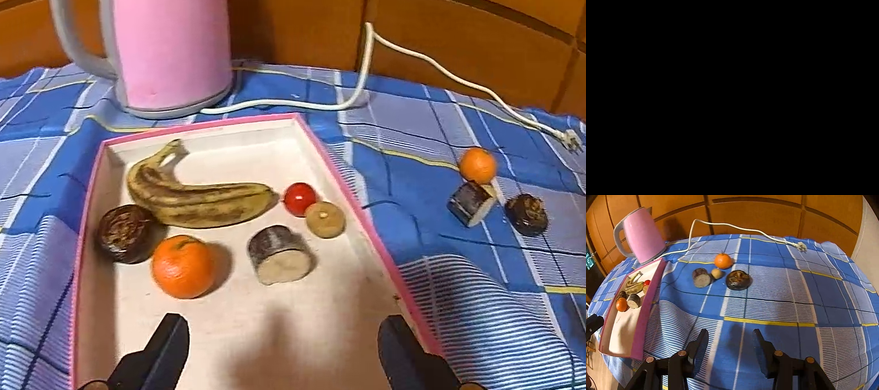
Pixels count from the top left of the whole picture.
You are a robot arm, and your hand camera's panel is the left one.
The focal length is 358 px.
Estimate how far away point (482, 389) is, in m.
0.07
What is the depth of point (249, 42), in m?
0.49
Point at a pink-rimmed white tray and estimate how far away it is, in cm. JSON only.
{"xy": [401, 296], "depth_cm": 19.6}
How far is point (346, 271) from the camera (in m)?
0.24
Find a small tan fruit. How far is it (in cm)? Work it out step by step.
Position in the image: (324, 220)
Opposite edges: (313, 204), (338, 236)
Span in pixels = √((338 - 313)² + (236 - 204)²) = 41 px
Actual span ≈ 2.8 cm
Depth = focal length × actual span / span in pixels = 358 × 2.8 / 41 = 24.4 cm
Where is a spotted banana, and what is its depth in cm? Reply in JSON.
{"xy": [198, 197], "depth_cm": 24.2}
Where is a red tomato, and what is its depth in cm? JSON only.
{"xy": [300, 197], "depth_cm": 25.6}
